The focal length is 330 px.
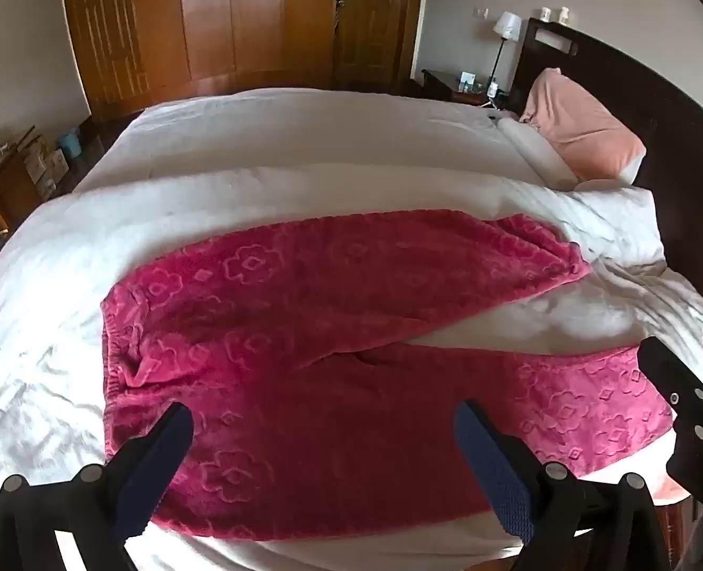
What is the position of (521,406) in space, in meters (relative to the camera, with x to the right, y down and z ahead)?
(0.255, 0.172, 0.410)

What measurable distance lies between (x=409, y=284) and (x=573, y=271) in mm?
363

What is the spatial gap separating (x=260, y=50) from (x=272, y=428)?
2.705 meters

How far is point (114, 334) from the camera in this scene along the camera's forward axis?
39.6 cm

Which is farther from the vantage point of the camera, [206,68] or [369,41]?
[369,41]

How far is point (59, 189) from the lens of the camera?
174.8 centimetres

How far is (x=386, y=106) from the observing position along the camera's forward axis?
4.302ft

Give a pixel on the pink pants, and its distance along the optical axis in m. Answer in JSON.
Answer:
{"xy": [307, 331], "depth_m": 0.408}

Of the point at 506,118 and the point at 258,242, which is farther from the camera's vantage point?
the point at 506,118

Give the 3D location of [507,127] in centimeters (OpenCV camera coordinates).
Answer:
(74.1, -75.3, 127.7)

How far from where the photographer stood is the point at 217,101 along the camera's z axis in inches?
49.46

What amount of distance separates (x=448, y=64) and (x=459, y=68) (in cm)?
21.5

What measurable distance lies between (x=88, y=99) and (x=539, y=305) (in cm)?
418.2

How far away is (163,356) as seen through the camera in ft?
1.259

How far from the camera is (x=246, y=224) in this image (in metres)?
0.537

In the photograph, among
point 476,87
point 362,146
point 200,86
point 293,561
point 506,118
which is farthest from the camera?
point 200,86

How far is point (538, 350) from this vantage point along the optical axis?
466mm

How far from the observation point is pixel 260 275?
1.591 feet

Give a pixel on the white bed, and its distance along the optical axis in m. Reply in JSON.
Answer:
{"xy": [275, 136], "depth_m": 1.032}
